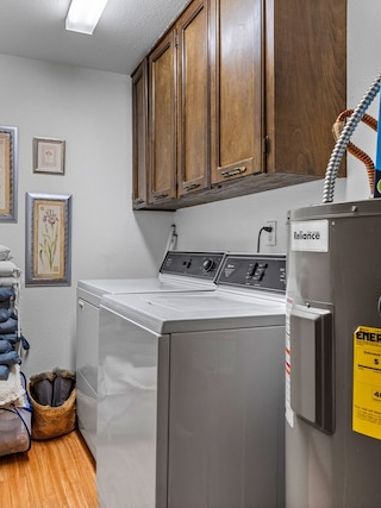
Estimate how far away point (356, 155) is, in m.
1.00
